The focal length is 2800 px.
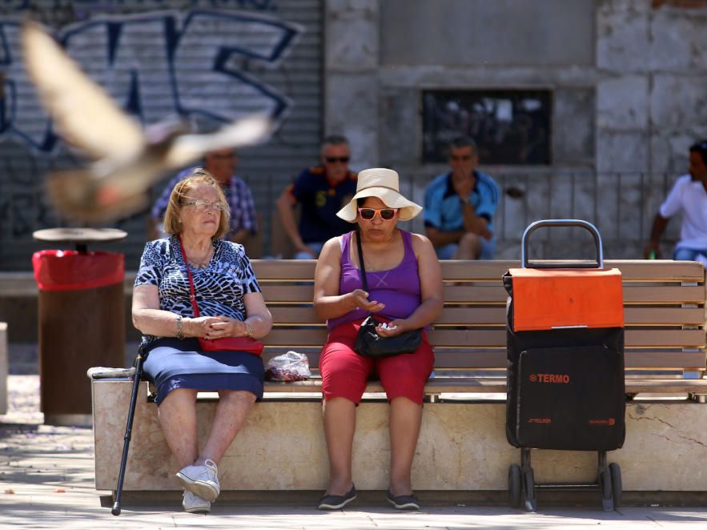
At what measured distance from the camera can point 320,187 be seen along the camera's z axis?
2063 centimetres

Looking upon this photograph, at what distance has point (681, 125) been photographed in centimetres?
2723

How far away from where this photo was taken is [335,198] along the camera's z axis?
20.6 meters

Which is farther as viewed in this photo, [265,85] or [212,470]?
[265,85]

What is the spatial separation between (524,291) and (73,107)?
1645 cm

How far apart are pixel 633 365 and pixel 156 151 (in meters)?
15.1

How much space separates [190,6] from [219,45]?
0.47 metres

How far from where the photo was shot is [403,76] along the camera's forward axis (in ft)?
88.9

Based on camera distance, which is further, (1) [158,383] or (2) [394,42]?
(2) [394,42]

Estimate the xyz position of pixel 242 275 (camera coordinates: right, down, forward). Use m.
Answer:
(-0.50, 0.05, 12.63)

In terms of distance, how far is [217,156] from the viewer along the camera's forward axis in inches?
817

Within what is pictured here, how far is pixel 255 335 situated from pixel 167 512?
96cm

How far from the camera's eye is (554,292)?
465 inches

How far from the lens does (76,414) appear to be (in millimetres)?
16782

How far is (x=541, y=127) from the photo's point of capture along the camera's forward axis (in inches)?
1081

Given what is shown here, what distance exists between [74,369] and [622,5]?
38.1ft

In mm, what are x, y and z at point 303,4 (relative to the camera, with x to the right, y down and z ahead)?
(-481, -2528, 27172)

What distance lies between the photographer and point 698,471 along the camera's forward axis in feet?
40.6

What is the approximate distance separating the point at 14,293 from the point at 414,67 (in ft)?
14.9

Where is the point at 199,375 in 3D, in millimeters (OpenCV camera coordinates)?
(-644, 461, 11743)

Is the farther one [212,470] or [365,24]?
[365,24]
